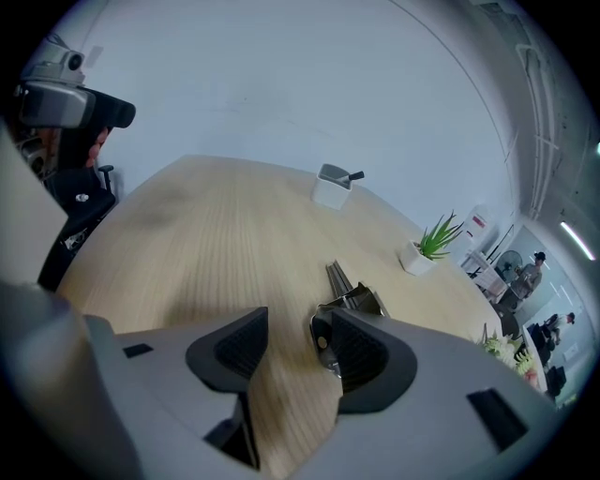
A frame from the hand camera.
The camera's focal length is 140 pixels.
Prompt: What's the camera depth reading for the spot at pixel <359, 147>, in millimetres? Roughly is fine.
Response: Looks like 762 mm.

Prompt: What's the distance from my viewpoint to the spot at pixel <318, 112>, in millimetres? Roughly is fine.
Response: Looks like 630 mm.

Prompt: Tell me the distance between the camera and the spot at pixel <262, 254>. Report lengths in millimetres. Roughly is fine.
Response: I'd say 173 mm.

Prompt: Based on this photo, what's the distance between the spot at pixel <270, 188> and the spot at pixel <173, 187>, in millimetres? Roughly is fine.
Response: Close to 225 mm.

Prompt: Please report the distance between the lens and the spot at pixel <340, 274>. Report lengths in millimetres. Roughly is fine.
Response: Somewhere near 166 mm.

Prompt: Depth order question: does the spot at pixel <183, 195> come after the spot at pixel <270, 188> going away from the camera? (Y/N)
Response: N

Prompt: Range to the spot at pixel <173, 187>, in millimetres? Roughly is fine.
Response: Approximately 230 mm.

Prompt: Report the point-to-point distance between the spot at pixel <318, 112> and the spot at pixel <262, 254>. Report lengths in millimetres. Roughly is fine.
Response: Just about 868 mm.

